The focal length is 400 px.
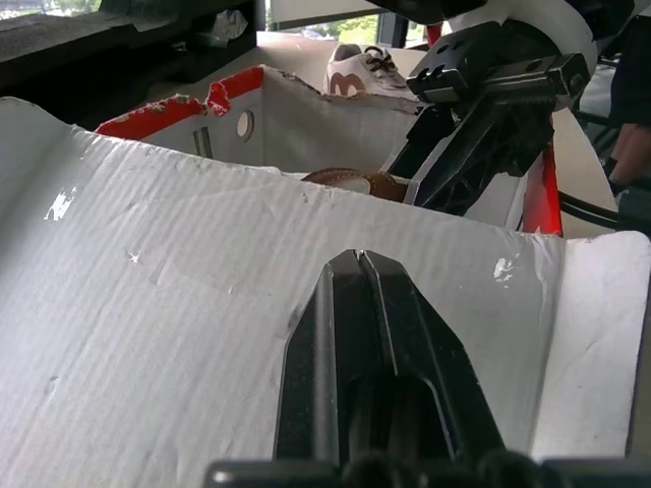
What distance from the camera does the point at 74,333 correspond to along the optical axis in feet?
0.365

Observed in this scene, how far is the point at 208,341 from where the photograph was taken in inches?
4.10

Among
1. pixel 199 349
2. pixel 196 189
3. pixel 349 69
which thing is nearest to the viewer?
pixel 199 349

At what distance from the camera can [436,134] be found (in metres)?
0.179

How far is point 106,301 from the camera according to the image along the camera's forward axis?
114mm

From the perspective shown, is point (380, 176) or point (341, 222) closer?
point (341, 222)

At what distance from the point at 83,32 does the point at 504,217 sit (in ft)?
1.068

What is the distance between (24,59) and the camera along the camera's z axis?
257mm

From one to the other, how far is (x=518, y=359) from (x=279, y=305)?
6.1 centimetres

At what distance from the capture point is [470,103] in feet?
0.517

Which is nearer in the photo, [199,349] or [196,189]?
[199,349]

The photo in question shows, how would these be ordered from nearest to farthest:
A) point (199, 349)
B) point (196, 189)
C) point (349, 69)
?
point (199, 349) < point (196, 189) < point (349, 69)

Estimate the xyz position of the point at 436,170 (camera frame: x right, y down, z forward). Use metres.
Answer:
(0.041, -0.028, 0.147)

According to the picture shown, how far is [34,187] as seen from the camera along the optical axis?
142 millimetres

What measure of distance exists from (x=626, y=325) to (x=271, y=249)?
0.086 meters

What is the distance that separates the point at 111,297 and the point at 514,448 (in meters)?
0.111

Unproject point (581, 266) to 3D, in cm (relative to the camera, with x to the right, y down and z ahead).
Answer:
(6.4, 0.5, 9.9)

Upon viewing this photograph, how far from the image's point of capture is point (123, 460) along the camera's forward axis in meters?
0.094

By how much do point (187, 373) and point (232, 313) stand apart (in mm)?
18

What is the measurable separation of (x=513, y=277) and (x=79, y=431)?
0.116 m

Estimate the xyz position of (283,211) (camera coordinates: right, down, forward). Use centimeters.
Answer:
(-1.2, -1.0, 12.0)

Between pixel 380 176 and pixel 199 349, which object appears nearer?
pixel 199 349

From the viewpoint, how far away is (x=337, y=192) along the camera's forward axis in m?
0.121
